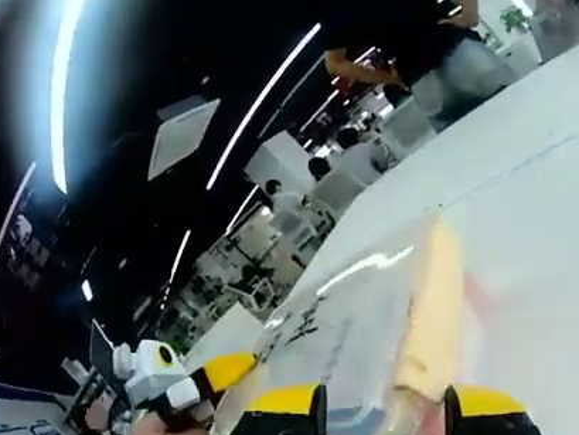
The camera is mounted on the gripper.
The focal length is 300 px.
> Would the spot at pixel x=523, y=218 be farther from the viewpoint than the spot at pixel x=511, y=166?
No.
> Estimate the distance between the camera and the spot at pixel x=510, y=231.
Roughly 23.6 cm.
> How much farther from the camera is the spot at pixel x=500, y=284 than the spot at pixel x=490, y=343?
Roughly 3.5 cm.
